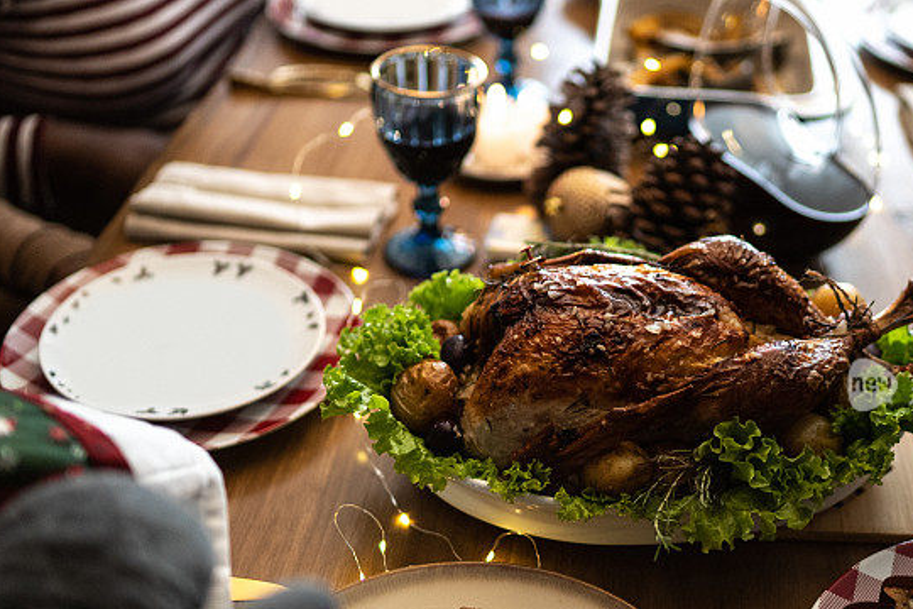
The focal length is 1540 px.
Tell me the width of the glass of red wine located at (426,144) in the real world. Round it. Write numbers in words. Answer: Eight centimetres.
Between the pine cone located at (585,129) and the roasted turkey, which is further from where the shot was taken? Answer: The pine cone.
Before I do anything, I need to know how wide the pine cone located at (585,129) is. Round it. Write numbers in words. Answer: Eight centimetres.
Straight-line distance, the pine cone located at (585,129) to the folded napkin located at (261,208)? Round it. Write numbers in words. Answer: Twenty-nine centimetres.
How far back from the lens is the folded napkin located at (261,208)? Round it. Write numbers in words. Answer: One hundred thirty-four centimetres.
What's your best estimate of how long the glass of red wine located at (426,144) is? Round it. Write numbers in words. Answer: Nineteen centimetres.
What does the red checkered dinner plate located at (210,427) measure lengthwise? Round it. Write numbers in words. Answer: Twenty-five centimetres.
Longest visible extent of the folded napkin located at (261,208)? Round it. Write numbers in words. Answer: Twenty-three centimetres.
